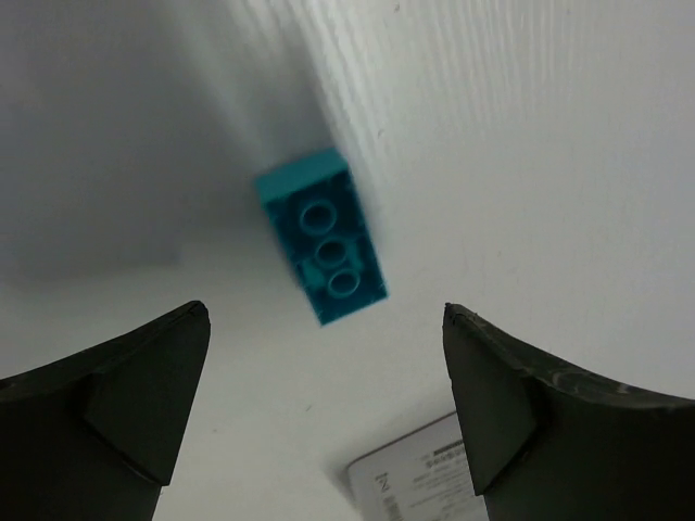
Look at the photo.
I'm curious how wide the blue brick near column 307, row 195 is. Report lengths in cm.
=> Around 3.1cm
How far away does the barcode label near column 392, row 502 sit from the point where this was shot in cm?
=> Around 26.0cm
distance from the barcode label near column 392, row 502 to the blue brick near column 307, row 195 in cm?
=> Around 20.9cm
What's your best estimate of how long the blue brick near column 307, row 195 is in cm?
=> Around 6.5cm
